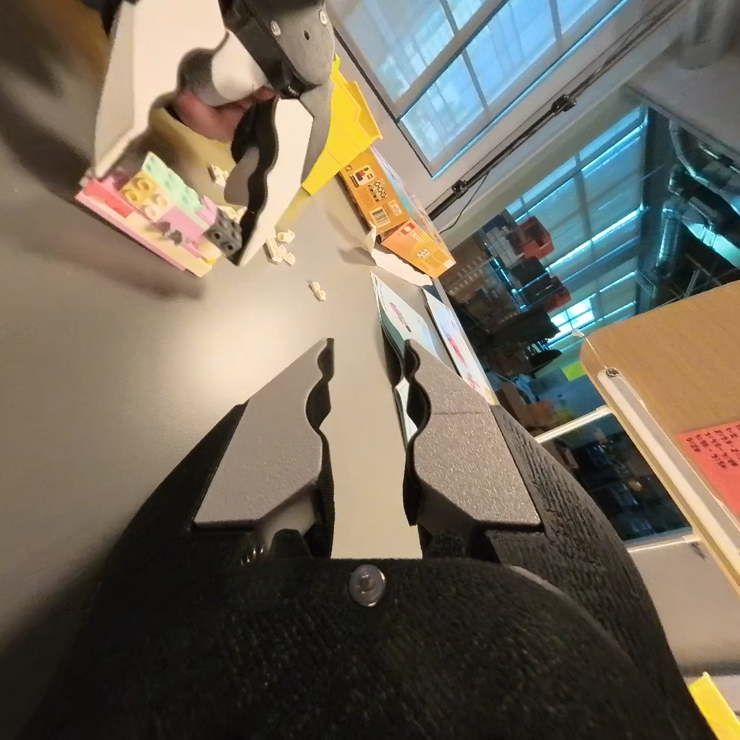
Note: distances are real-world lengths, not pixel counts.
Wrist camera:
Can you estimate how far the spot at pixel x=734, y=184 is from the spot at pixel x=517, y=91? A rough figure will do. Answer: 2.0 m
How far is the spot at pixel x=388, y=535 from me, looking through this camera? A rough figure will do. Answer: 0.2 m
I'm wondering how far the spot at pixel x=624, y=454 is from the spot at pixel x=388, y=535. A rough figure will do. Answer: 4.8 m
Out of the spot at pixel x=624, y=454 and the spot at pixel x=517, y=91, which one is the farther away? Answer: the spot at pixel x=624, y=454
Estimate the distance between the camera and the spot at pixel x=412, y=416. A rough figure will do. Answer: 0.1 m
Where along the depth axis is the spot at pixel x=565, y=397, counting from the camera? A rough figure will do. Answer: 4.5 m
